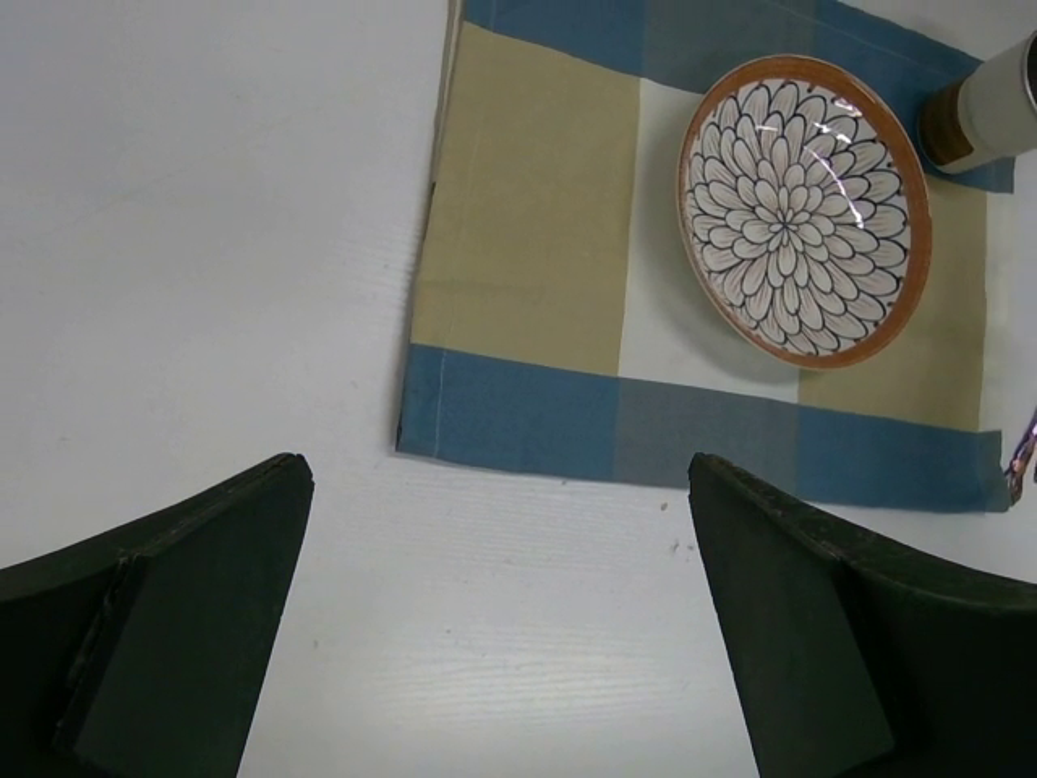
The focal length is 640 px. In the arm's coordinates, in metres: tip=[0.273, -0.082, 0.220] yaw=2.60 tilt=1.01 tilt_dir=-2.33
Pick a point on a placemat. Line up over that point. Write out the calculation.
Placemat: pixel (571, 355)
Where the gripper would land: (393, 461)
Gap right in the picture ~ 0.104 m
Gap up in the picture ~ 0.062 m
Picture right, in the arm's axes = (cos(yaw), sin(yaw)) = (cos(2.60), sin(2.60)) = (-0.857, 0.516)
Picture up, in the arm's axes = (-sin(yaw), cos(yaw)) = (-0.516, -0.857)
Move = gap right * picture right + gap up * picture up = 0.104 * (-0.857, 0.516) + 0.062 * (-0.516, -0.857) = (-0.121, 0.001) m
New position = tip + move = (0.273, -0.082) + (-0.121, 0.001) = (0.152, -0.081) m
Length of the move = sqrt((-0.121)**2 + 0.001**2) = 0.121 m
Lined up before moving (within 0.02 m)? 0.121 >= 0.02, so no
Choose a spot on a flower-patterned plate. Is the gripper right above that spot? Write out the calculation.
Flower-patterned plate: pixel (804, 201)
Where the gripper would land: (393, 461)
Gap right in the picture ~ 0.278 m
Gap up in the picture ~ 0.174 m
Picture right, in the arm's axes = (cos(yaw), sin(yaw)) = (cos(2.60), sin(2.60)) = (-0.857, 0.516)
Picture up, in the arm's axes = (-sin(yaw), cos(yaw)) = (-0.516, -0.857)
Move = gap right * picture right + gap up * picture up = 0.278 * (-0.857, 0.516) + 0.174 * (-0.516, -0.857) = (-0.328, -0.006) m
New position = tip + move = (0.273, -0.082) + (-0.328, -0.006) = (-0.055, -0.088) m
Length of the move = sqrt((-0.328)**2 + (-0.006)**2) = 0.328 m
Lined up (within 0.02 m)? 0.328 >= 0.02, so no
